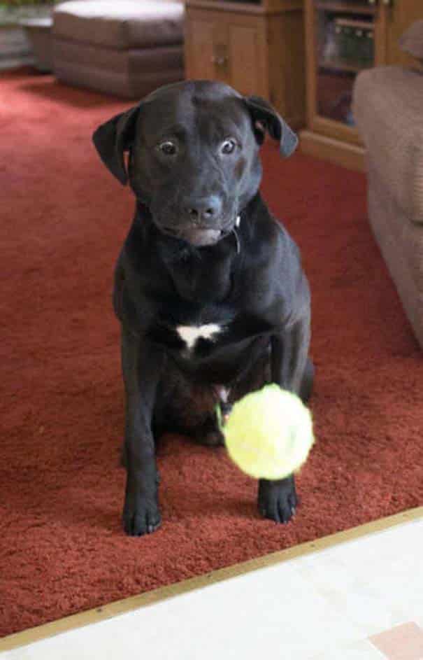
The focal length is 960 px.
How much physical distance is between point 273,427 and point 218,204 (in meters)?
0.33

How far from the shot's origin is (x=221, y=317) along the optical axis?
5.05 feet

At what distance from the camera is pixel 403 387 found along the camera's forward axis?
79.2 inches

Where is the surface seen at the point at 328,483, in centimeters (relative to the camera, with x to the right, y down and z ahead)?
(21, 27, 169)

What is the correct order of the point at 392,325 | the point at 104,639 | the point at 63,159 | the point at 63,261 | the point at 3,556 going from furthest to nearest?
the point at 63,159, the point at 63,261, the point at 392,325, the point at 3,556, the point at 104,639

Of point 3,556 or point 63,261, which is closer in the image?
point 3,556

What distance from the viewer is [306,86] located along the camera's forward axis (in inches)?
165

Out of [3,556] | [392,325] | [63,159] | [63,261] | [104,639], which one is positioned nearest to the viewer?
[104,639]

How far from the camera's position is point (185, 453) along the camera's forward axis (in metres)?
1.82

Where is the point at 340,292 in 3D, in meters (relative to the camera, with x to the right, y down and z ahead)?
(0.34, -0.10, 2.55)

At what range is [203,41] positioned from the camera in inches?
184

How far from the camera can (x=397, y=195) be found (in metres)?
2.06

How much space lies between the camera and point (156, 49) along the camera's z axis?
5.34 m

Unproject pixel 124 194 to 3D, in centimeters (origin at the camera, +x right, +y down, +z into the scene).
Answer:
(-33, -51, 362)

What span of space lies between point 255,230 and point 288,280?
100mm

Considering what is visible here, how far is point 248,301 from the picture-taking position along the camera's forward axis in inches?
60.5

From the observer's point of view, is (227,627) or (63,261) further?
(63,261)

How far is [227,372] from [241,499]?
0.22 m

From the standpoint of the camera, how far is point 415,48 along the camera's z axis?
253 centimetres

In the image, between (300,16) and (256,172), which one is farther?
(300,16)

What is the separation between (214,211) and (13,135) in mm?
3510

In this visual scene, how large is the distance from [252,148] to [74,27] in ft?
14.8

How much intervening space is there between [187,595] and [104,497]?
367mm
